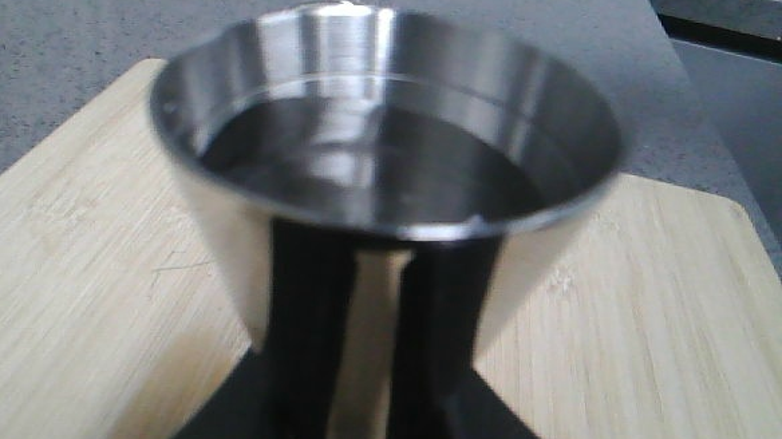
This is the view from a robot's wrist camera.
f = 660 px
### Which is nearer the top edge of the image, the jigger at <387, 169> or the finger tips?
The jigger at <387, 169> is closer to the top edge than the finger tips.

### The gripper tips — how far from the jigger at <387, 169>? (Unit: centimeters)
The gap from the gripper tips to the jigger at <387, 169> is around 4.5 cm.

